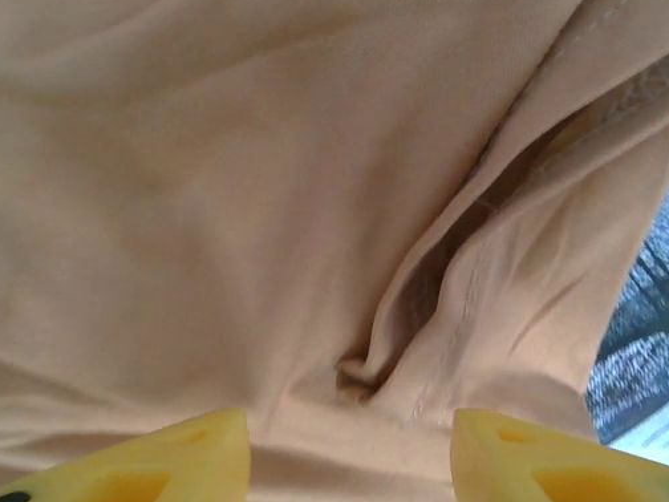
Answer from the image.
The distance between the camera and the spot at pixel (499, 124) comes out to four inches.
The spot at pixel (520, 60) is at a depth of four inches.
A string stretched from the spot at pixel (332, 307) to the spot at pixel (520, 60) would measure two inches.
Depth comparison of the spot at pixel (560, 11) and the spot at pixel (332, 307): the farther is the spot at pixel (332, 307).
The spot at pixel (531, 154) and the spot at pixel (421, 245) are one inch apart.
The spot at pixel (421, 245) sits four inches from the camera.
